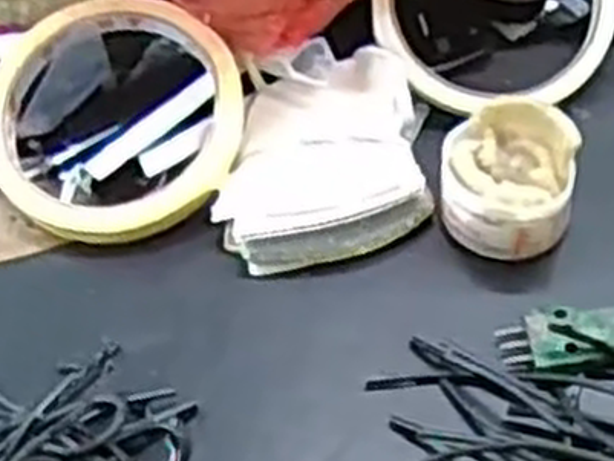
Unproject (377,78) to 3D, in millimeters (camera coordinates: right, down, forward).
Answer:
(26, -56, 458)

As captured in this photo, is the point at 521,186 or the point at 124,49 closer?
the point at 521,186

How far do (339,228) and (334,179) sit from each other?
0.80 inches

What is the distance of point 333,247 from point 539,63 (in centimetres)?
13.0

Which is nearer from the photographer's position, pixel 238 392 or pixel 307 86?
pixel 238 392

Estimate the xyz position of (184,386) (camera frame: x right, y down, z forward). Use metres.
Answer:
(-0.039, 0.049, 0.388)

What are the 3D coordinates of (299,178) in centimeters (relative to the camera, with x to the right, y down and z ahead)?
(-0.3, -1.8, 43.3)

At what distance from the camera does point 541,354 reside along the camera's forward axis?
1.250ft

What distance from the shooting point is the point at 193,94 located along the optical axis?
0.448 m

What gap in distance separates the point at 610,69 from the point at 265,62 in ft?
0.437

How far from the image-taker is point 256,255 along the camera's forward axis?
420mm

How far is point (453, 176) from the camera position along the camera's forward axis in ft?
1.356

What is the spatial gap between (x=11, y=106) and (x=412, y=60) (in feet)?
0.485

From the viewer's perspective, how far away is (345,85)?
1.495 feet

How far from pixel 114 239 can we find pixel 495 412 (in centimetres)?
14.7

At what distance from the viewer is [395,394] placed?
1.263ft

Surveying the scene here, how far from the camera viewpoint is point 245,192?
17.02 inches

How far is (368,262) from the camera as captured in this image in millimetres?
425

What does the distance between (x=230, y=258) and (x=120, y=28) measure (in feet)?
0.331

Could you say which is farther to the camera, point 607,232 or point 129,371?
point 607,232

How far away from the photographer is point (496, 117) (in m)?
0.421
